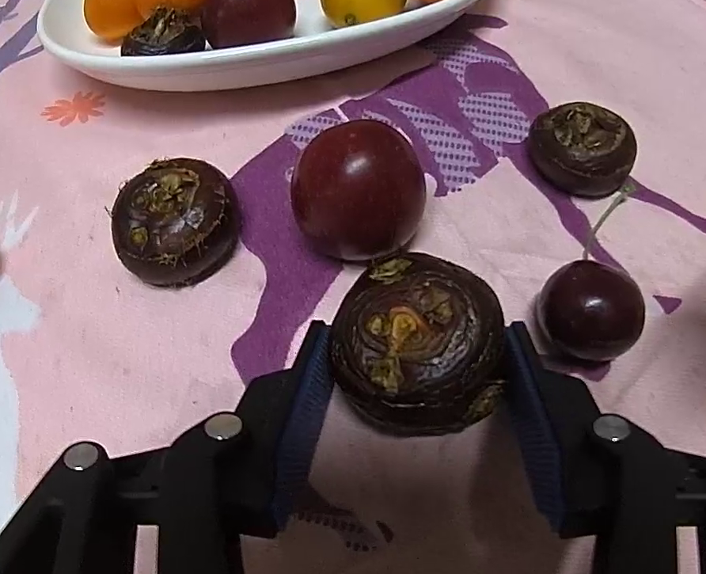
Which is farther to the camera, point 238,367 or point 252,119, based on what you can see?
point 252,119

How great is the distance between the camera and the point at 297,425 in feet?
0.31

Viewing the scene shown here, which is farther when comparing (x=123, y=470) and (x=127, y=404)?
(x=127, y=404)

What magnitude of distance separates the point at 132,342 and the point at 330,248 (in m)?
0.07

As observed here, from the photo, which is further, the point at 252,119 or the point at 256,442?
the point at 252,119

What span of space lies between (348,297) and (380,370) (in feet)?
0.07

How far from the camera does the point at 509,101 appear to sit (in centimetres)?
17.5

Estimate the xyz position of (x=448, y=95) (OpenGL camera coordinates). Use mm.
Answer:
(37, 75, -177)

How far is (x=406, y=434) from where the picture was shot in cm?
11.8

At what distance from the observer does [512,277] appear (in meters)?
0.14

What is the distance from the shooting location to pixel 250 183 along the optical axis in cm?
16.0

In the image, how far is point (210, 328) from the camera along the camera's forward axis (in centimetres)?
13.8

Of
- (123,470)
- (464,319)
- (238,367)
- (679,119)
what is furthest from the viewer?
(679,119)

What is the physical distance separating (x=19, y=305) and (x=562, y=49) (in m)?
0.25

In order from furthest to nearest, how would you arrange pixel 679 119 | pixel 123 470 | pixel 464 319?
pixel 679 119, pixel 464 319, pixel 123 470

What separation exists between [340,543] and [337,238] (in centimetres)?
7.8

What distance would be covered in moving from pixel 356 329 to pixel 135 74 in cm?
12.2

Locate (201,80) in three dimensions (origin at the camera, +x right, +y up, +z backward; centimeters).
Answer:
(-5.6, 7.1, -15.7)

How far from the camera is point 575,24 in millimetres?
202

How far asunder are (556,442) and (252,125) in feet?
0.49

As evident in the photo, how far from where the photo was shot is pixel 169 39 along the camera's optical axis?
163 millimetres

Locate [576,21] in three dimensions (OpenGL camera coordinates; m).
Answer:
(0.113, 0.134, -0.203)

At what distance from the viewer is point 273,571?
10.3 centimetres
